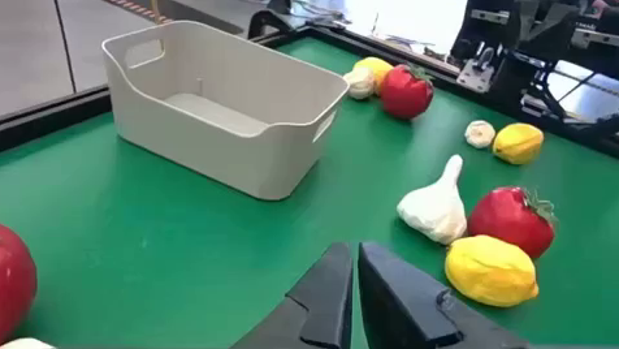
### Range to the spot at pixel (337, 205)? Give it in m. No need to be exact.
0.39 metres

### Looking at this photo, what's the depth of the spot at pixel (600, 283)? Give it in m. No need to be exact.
0.38 metres

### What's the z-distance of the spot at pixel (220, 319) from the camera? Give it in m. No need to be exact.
0.26 metres

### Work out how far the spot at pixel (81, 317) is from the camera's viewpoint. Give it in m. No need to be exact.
0.24 metres

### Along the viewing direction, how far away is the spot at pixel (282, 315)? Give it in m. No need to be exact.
0.07 metres

